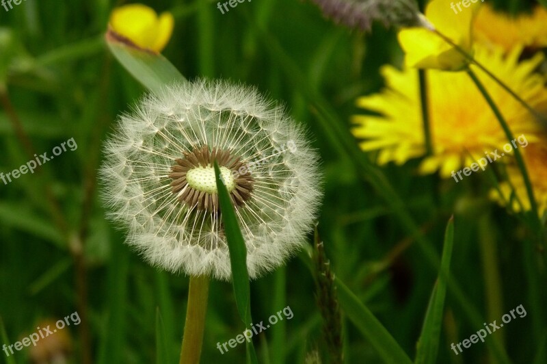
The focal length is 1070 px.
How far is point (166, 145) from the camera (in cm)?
22.3
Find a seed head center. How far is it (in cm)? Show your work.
Position in the image: (204, 180)
Opposite edges: (169, 176), (254, 180)
Span in pixels = √((254 − 169)² + (180 − 176)²) = 85 px
Real span ≈ 1.7 cm
Depth = focal length × real span / span in pixels = 1070 × 1.7 / 85 = 21.4 cm
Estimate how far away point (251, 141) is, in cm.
23.4
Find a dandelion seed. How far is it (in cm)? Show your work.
Position in the image: (187, 183)
Opposite edges: (107, 159), (318, 198)
Span in pixels = √((318 − 107)² + (198 − 159)²) = 215 px
Real span ≈ 4.5 cm
Depth = focal length × real span / span in pixels = 1070 × 4.5 / 215 = 22.4 cm
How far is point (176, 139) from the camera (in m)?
0.226
